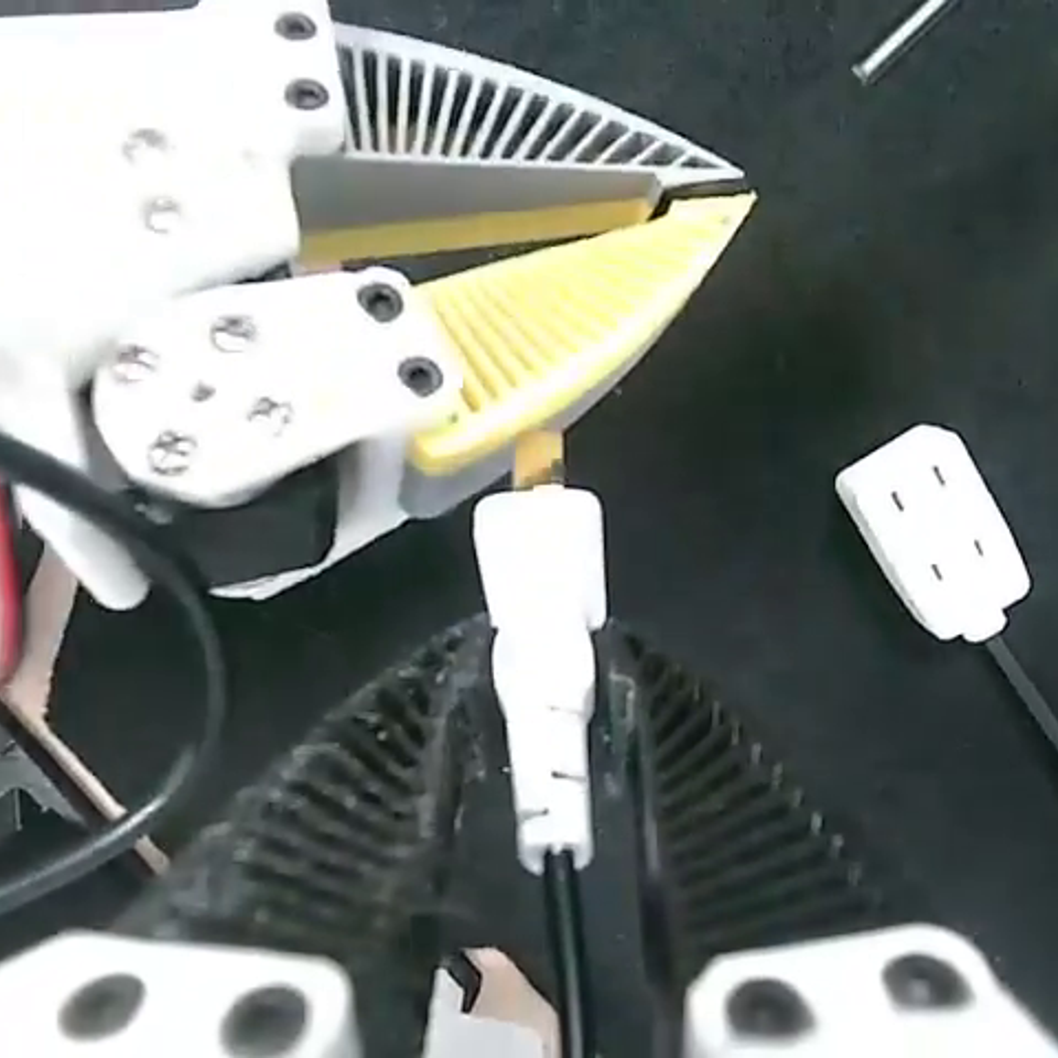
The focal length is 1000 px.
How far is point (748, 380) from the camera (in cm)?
25.9
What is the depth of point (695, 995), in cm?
7.5
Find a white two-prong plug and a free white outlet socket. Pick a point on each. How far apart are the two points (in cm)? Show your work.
White two-prong plug: pixel (543, 631), depth ≈ 12.8 cm
Free white outlet socket: pixel (931, 532), depth ≈ 24.9 cm
Gap in the image plane ≈ 8.9 cm
Depth gap = 24.9 - 12.8 = 12.1 cm
Distance = √(gap in the image plane² + depth gap²) = √(8.9² + 12.1²) = 15.0 cm
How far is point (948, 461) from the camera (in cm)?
24.8
